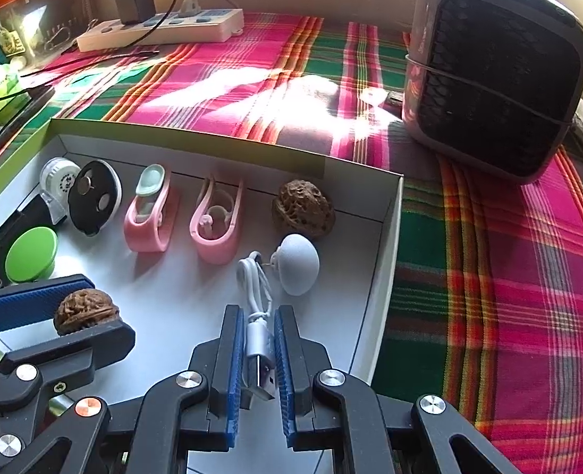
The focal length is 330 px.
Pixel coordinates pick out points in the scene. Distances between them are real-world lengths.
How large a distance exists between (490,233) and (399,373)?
107mm

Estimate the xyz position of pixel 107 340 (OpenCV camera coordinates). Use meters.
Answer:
(-0.067, 0.039, 0.103)

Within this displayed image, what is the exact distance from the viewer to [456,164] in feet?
0.68

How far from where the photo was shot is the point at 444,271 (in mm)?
159

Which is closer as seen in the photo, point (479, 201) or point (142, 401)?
point (142, 401)

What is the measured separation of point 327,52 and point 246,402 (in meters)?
0.34

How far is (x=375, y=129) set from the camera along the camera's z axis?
22.7cm

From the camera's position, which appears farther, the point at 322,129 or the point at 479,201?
the point at 322,129

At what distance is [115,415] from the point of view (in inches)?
2.53

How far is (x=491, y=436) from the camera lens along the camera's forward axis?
107 millimetres

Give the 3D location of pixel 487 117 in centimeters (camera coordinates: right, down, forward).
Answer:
(12.3, -7.2, 16.5)

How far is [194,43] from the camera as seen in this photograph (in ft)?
1.09

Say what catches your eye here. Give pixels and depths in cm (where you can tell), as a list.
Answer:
- power strip (162, 28): 32.8 cm
- white cable (255, 286)
- grey fan (497, 69): 14.2 cm
- plaid cloth (497, 276): 15.7 cm
- small white dome (299, 263): 13.3 cm

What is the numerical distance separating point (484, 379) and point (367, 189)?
110mm

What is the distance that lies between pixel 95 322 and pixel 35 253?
0.171 ft

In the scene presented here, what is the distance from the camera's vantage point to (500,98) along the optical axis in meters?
0.15

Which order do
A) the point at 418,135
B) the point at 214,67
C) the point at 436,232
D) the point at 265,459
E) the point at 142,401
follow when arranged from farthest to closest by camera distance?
the point at 214,67, the point at 418,135, the point at 436,232, the point at 265,459, the point at 142,401

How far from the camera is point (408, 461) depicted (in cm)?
6.4
